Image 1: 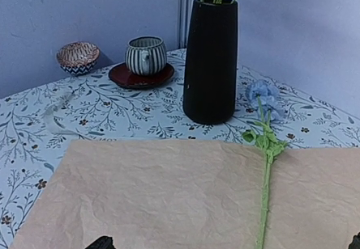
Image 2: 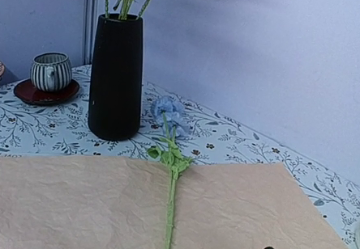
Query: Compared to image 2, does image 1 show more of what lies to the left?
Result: yes
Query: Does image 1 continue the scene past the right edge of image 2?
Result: no
